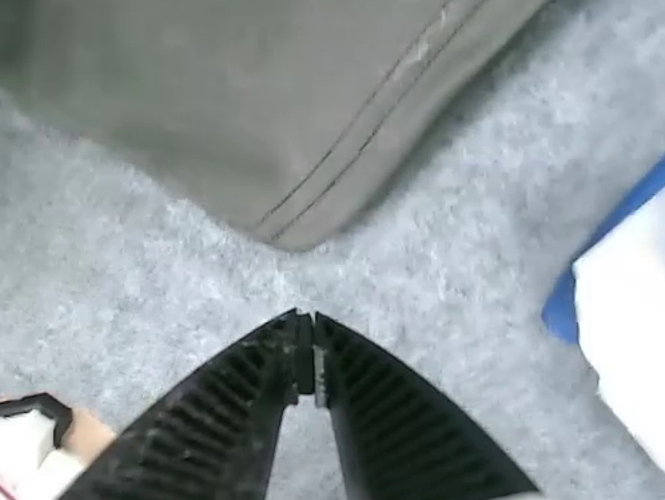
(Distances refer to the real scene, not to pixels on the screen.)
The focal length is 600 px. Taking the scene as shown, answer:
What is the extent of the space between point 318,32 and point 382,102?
0.092 feet

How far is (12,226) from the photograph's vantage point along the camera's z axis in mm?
213

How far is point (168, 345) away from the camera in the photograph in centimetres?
23.2

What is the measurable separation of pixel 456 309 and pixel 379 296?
0.028m

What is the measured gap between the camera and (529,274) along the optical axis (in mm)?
212

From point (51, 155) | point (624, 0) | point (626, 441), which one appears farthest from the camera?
point (626, 441)

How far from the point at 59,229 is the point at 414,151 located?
0.407ft

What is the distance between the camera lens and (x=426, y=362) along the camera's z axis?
23.0 cm

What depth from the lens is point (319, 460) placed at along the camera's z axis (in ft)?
0.831

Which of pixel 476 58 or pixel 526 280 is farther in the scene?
pixel 526 280

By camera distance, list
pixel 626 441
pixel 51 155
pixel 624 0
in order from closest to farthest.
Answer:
pixel 624 0, pixel 51 155, pixel 626 441

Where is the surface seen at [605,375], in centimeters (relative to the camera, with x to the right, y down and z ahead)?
(7.8, 3.6, 17.1)

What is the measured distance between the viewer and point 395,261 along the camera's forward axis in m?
0.212

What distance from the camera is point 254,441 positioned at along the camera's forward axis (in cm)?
9.9

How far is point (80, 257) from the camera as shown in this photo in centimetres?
21.7

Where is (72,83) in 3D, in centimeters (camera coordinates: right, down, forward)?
(-8.0, -5.1, 19.1)

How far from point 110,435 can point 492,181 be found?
181 millimetres

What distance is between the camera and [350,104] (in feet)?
0.620

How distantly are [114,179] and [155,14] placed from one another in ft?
0.182

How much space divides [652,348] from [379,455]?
0.368ft

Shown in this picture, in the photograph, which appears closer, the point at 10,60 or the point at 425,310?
the point at 10,60

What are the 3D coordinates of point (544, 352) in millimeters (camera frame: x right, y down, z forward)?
(79, 38, 226)

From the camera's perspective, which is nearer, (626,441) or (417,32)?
(417,32)
